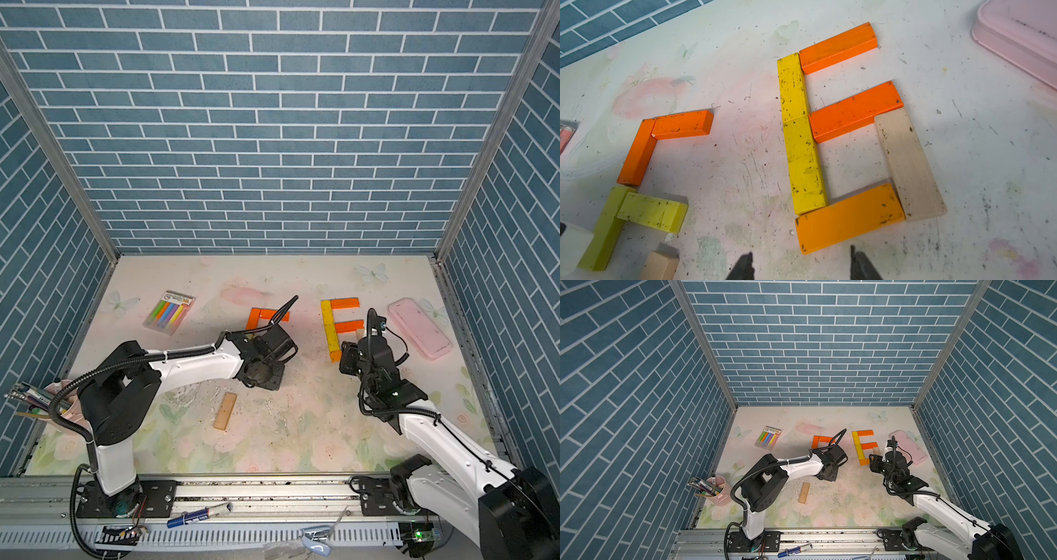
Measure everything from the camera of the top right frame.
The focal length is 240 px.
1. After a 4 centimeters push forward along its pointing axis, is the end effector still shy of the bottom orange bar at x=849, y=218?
Yep
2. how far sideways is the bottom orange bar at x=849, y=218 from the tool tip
Right by 1.7 inches
